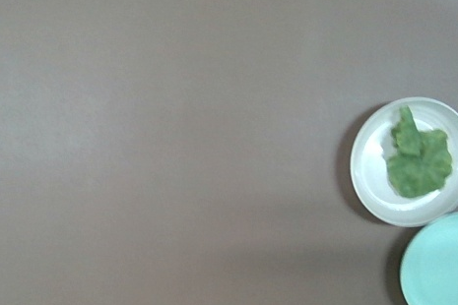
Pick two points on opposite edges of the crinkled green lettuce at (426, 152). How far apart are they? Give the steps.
True span ≈ 7.7 cm
Edges: (396, 152), (448, 152)
Span in the image = 448 − 396 = 52 px
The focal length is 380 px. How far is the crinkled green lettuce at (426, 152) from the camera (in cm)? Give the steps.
Depth = focal length × true span ÷ span in the image = 380 × 7.7 ÷ 52 = 56.3 cm
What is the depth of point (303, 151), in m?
0.606
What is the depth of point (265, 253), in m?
0.625
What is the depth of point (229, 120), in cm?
59.9
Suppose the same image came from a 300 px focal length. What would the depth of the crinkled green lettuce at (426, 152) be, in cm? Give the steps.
Depth = focal length × true span ÷ span in the image = 300 × 7.7 ÷ 52 = 44.4 cm
